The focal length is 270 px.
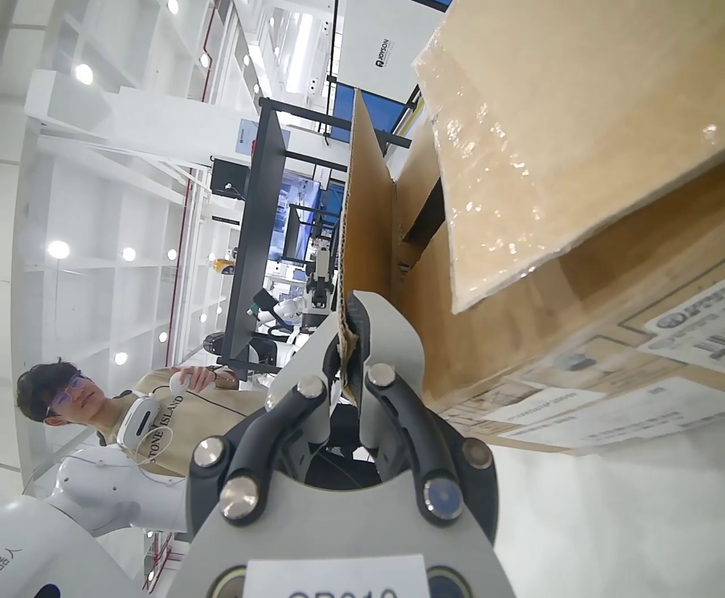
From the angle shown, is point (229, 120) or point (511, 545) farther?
point (229, 120)

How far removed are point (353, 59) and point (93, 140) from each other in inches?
147.26

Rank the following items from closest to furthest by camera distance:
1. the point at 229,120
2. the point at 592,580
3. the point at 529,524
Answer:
the point at 592,580 < the point at 529,524 < the point at 229,120

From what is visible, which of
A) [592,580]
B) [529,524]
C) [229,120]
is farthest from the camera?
[229,120]

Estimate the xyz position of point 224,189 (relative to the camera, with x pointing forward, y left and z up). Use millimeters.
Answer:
(4141, 1934, 1686)

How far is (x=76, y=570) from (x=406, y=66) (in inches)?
154.14

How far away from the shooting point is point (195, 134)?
3.762m

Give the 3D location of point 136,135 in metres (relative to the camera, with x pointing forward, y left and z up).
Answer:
(3.704, 3.013, 2.343)

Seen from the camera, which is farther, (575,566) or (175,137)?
(175,137)

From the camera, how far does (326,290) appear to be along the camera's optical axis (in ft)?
1.563

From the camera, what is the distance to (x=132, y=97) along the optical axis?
139.10 inches

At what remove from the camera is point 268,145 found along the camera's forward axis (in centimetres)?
84.9

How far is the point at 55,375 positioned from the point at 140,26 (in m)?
5.825

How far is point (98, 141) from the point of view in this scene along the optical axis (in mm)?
3654

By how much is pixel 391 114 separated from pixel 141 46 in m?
3.946

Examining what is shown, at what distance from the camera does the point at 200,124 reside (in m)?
3.721

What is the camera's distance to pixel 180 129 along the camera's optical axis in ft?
12.220

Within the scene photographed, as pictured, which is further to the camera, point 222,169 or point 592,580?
point 222,169

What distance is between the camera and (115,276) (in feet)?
15.409

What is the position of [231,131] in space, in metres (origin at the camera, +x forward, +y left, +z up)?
(3.780, 1.685, 2.384)

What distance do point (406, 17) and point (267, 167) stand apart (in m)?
2.569

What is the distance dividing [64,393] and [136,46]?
569.5 centimetres

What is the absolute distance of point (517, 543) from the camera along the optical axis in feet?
0.853
